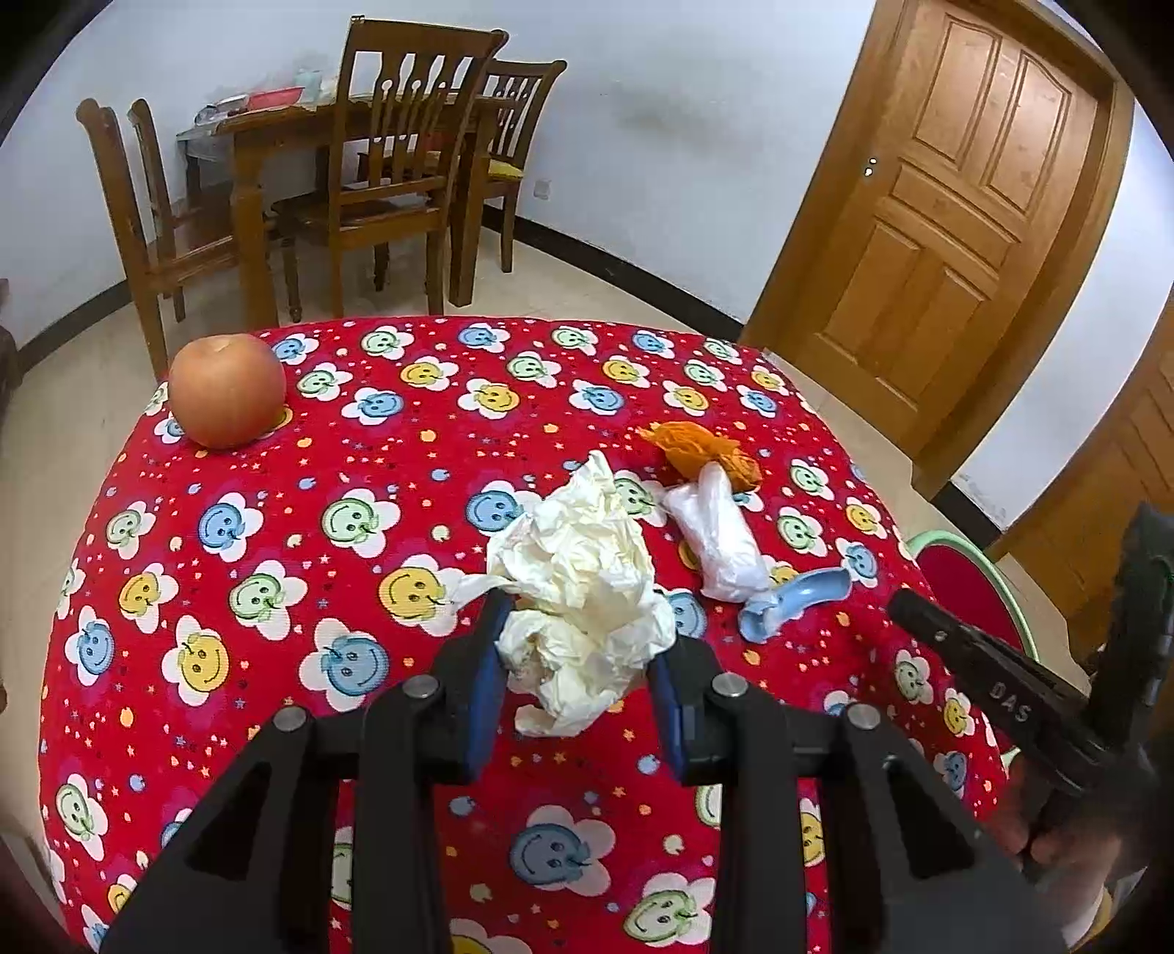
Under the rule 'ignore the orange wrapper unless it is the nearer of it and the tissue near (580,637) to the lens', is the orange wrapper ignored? yes
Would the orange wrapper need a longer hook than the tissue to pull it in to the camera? yes
